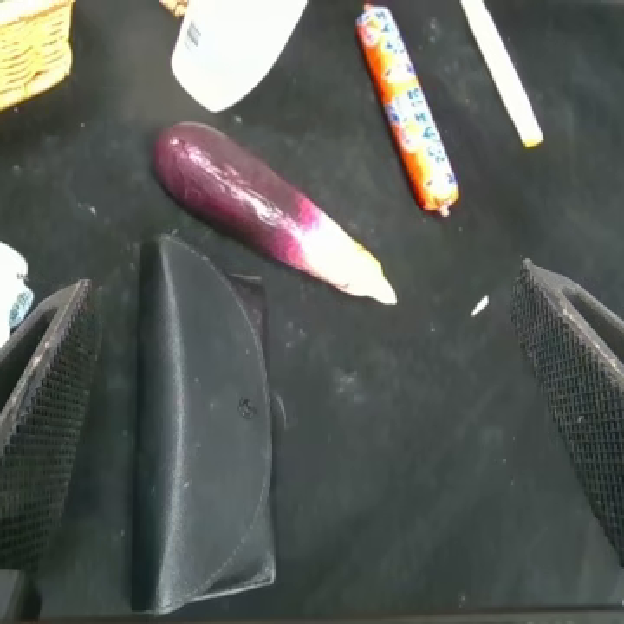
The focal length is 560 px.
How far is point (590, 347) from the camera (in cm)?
9.4
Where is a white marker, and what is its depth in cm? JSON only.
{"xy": [500, 63], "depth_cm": 47.5}
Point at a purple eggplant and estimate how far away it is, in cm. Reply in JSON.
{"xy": [222, 182], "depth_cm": 30.8}
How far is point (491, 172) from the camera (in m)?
0.438
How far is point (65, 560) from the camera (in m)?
0.248
